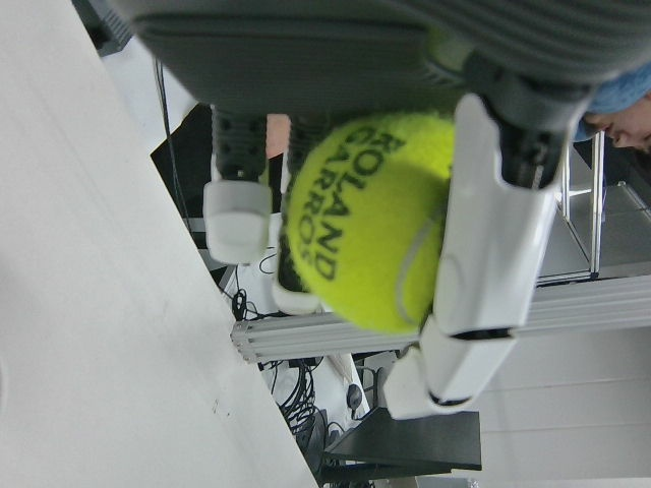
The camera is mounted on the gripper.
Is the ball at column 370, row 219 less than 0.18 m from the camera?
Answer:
Yes.
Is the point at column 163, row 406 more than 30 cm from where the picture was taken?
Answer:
Yes.
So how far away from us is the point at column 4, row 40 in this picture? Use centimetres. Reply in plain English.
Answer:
The point at column 4, row 40 is at a depth of 40.3 cm.
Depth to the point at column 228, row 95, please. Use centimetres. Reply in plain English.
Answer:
The camera is separated from the point at column 228, row 95 by 9.5 cm.
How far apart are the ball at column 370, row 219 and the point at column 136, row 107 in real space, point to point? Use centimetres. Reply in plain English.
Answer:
The direct distance between the ball at column 370, row 219 and the point at column 136, row 107 works out to 69.6 cm.
